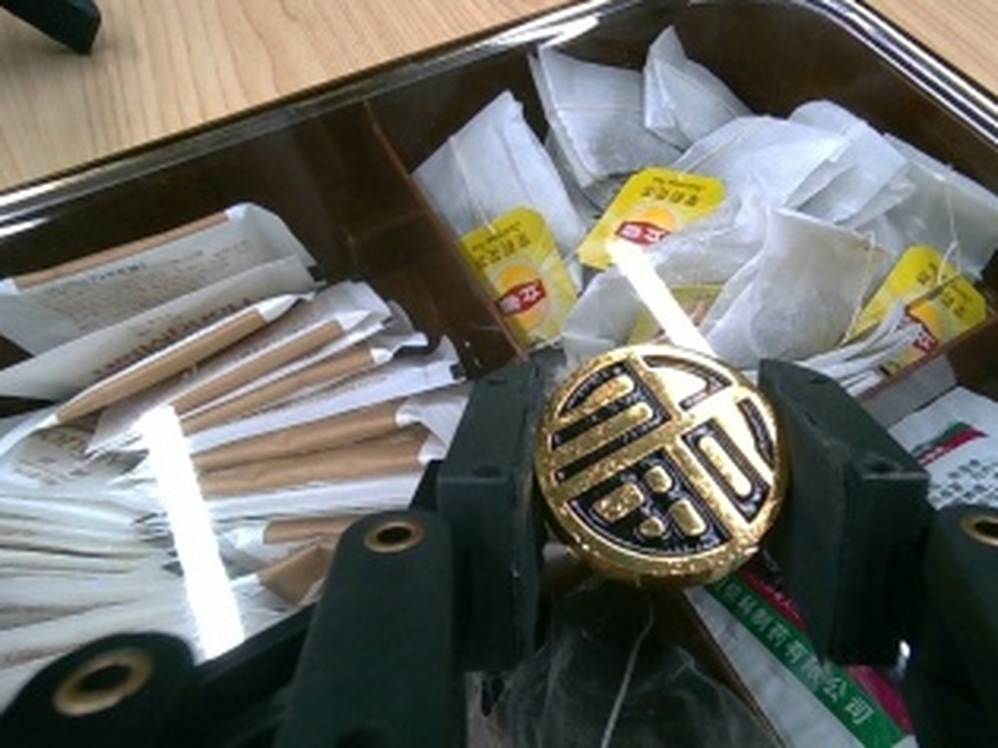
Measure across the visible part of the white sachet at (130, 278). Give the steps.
Physical size ≈ 1.4 cm
Endpoints: (121, 247), (140, 311)
Size in the image = √((140 - 121)² + (311 - 247)²) = 67 px
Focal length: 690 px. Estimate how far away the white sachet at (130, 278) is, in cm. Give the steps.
Depth = focal length · physical size / size in the image = 690 · 1.4 / 67 = 14.4 cm
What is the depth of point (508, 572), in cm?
7.3
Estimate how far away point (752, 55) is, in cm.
20.5
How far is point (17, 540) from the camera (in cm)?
11.5
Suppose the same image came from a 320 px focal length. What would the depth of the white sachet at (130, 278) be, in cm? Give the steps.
Depth = focal length · physical size / size in the image = 320 · 1.4 / 67 = 6.7 cm
